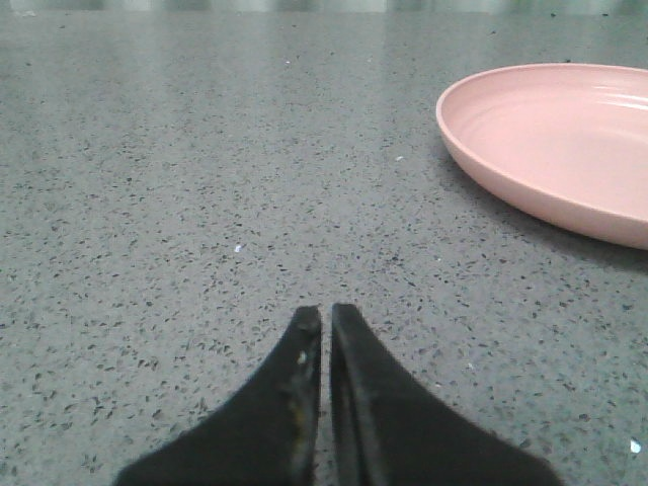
pixel (398, 161) vs pixel (73, 470) closest: pixel (73, 470)
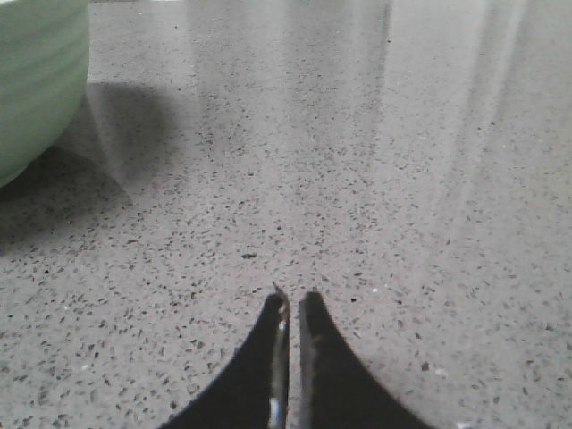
pixel (56, 117) vs pixel (98, 314) closest: pixel (98, 314)
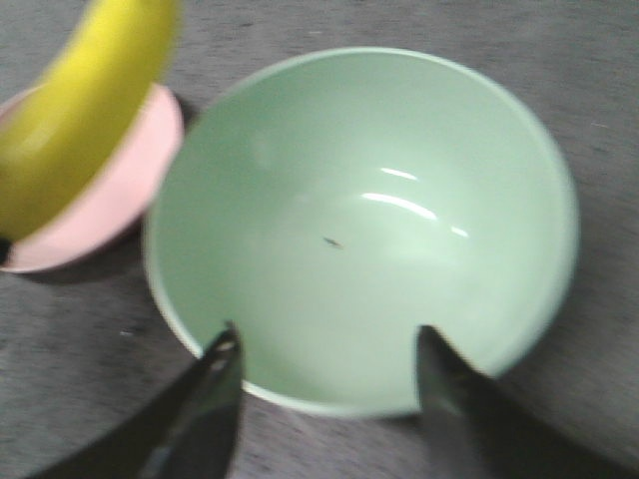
pixel (476, 398) vs pixel (325, 435) closest: pixel (476, 398)
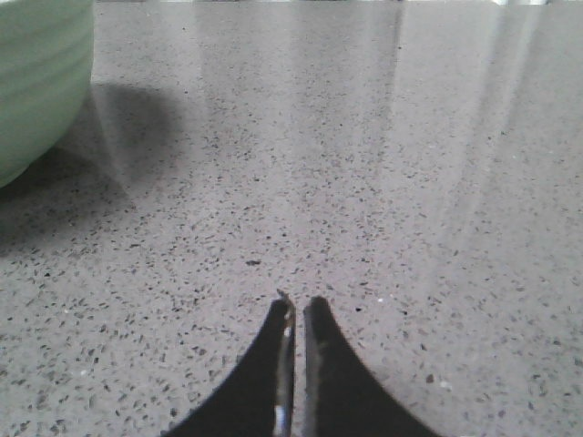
pixel (146, 401) vs pixel (24, 13) closest: pixel (146, 401)
